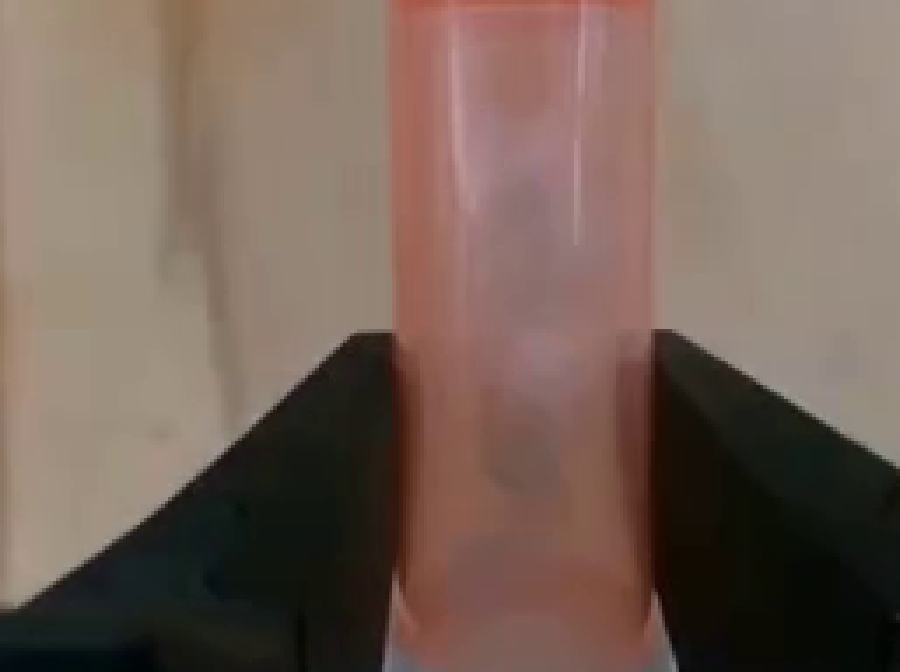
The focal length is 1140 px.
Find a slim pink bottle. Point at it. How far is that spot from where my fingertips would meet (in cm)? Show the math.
Where the fingertips would meet: at (508, 373), depth: about 10.9 cm
Slim pink bottle: at (527, 649), depth: about 8.9 cm
Ahead = object depth - fingertip depth = 8.9 - 10.9 = -2.0 cm
Right of the fingertips: about 0.0 cm
Down from the fingertips: about 1.8 cm
Distance = sqrt(ahead^2 + right^2 + down^2) = sqrt((-2.0)^2 + 0.0^2 + 1.8^2) = 2.7 cm
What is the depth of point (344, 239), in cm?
21.9
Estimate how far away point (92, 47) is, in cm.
25.1
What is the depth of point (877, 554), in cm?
6.3
